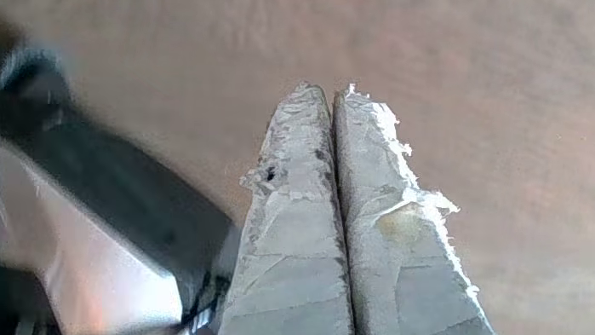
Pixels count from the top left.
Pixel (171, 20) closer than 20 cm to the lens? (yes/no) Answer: no
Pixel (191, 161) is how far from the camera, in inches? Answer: 24 in
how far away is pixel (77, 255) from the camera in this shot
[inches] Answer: 14 in
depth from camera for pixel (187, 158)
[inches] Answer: 24 in
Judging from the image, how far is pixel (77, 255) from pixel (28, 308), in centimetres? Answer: 7 cm
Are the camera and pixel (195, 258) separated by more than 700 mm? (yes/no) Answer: no
